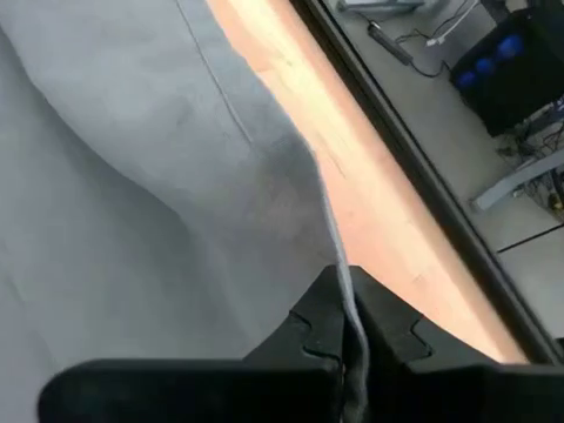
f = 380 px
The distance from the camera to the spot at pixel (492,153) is 2043 millimetres.
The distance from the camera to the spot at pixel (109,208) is 202 millimetres.
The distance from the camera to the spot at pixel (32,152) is 196 millimetres.
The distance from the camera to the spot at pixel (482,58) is 1983 millimetres.
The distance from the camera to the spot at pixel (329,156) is 287 millimetres.
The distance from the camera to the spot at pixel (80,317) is 178 millimetres.
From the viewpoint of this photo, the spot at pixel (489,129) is 2100 millimetres away.
